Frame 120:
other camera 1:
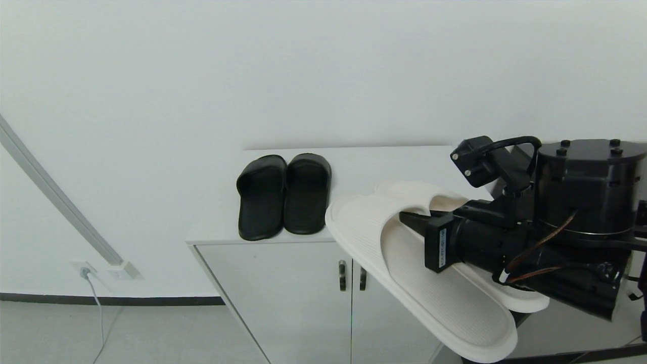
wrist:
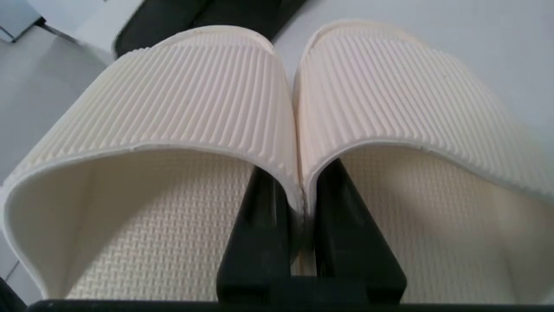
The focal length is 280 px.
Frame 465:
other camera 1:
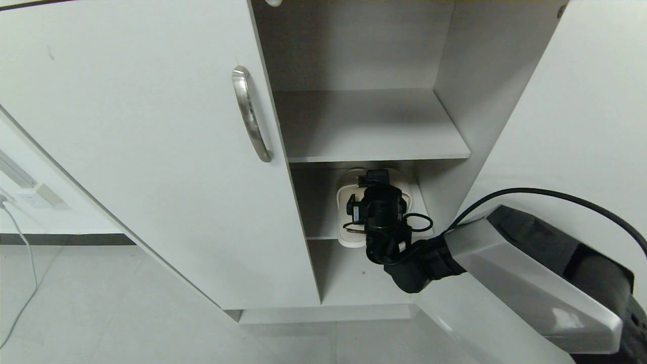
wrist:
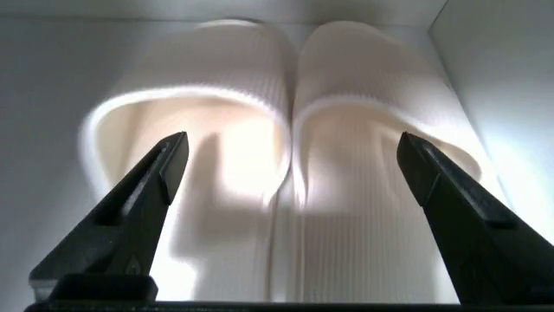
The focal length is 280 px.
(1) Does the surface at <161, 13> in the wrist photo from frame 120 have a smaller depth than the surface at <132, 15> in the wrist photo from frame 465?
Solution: no
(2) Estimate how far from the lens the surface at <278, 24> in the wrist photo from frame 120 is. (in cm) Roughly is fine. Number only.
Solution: 39
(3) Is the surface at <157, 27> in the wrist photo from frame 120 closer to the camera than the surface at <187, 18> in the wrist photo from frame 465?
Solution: no
